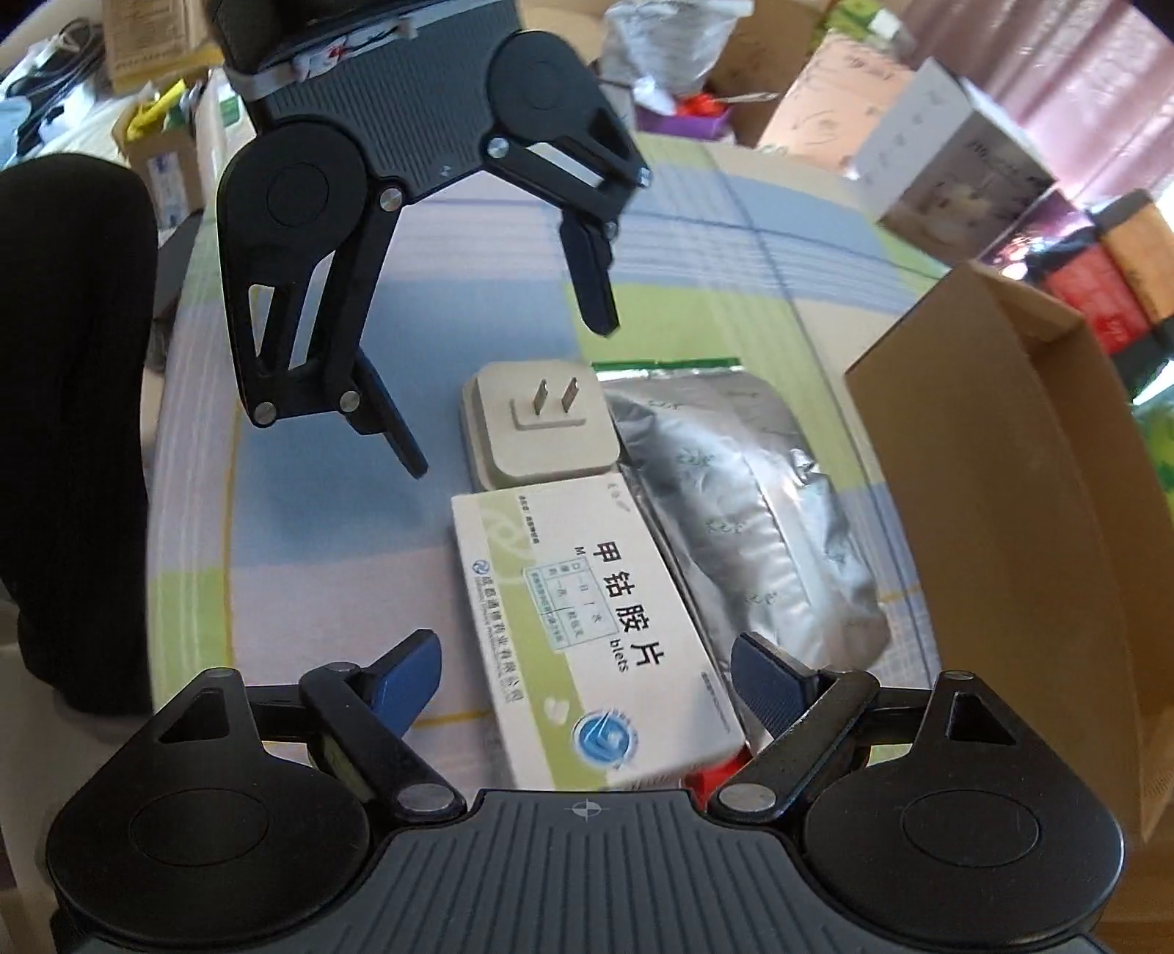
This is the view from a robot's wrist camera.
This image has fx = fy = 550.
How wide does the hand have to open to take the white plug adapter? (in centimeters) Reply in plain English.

Roughly 5.6 centimetres.

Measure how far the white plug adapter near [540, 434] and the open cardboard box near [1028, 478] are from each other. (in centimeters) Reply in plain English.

I'd say 23.2 centimetres.

